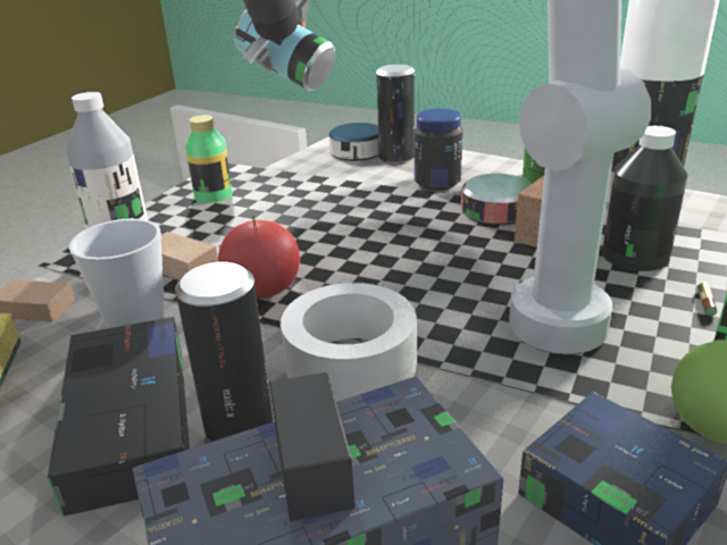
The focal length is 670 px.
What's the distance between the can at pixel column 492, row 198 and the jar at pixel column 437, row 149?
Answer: 11.9 cm.
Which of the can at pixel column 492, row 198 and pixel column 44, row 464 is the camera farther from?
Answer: The can at pixel column 492, row 198.
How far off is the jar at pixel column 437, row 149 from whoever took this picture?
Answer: 86.5 cm.
